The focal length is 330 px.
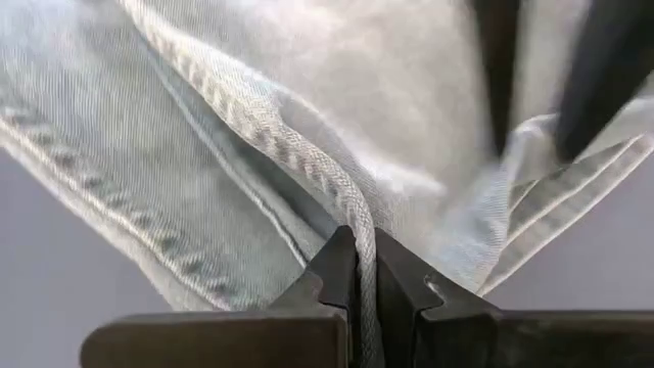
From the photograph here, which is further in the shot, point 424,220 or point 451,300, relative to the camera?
point 424,220

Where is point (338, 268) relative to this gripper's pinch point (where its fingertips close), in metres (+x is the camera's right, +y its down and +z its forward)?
(-0.008, 0.000, -0.034)

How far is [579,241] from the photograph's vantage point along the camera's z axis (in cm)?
16.8

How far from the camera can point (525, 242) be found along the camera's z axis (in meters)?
0.159

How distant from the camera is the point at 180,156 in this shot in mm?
150

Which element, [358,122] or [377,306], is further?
[358,122]

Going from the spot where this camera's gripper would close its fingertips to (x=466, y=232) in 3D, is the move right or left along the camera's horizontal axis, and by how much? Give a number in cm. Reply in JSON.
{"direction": "right", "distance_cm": 5.1}

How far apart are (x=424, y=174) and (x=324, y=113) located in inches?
2.11

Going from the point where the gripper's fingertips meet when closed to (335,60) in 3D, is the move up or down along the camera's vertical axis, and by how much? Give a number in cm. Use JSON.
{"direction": "up", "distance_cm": 7.8}

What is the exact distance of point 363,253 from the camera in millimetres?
88

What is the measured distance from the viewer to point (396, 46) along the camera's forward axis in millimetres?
160

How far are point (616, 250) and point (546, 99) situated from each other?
3.34 inches

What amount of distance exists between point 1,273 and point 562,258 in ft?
1.001

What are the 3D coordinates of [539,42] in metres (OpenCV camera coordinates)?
(0.102, -0.070, 0.160)

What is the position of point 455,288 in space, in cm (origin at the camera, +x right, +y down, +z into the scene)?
(2.5, 2.1, 6.6)

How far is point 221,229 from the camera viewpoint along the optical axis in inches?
5.80

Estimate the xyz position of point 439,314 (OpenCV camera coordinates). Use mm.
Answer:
(18, 21, 55)

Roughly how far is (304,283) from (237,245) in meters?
0.085

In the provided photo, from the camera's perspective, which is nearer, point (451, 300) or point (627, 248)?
point (451, 300)

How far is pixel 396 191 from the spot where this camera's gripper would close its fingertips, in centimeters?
4.1

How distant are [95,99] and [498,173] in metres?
0.189

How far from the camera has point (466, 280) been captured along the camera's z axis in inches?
5.57

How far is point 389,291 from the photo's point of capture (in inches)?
2.89

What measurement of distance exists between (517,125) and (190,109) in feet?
0.507

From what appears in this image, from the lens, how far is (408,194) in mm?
144
